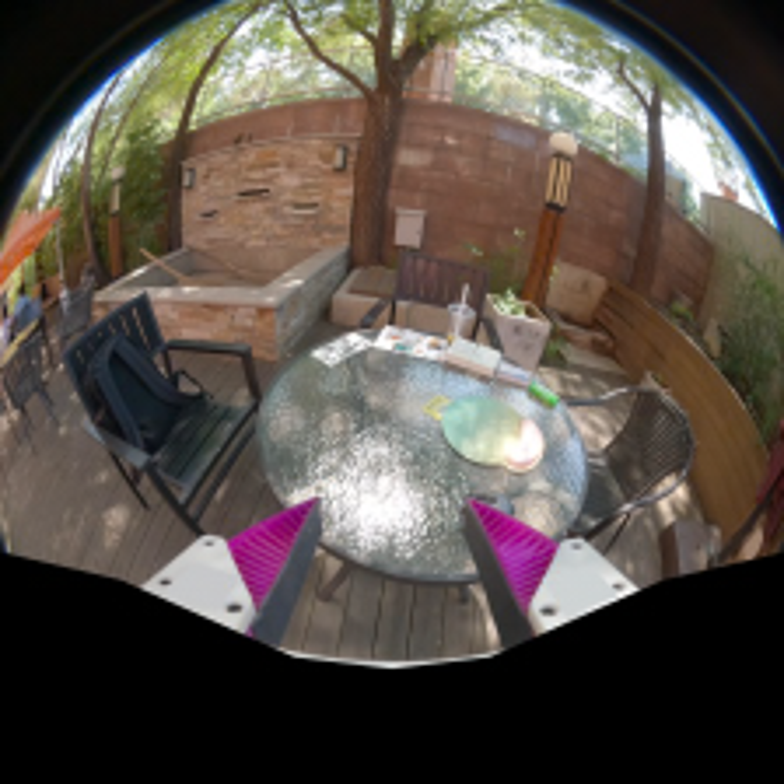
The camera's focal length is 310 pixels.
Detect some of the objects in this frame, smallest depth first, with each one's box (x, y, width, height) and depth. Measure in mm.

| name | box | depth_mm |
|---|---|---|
| green marker | [528, 382, 32, 24] | 767 |
| clear plastic cup | [448, 304, 28, 39] | 920 |
| black metal chair | [360, 248, 144, 106] | 1538 |
| lamp post | [522, 133, 56, 175] | 1737 |
| potted green plant | [466, 228, 98, 143] | 1989 |

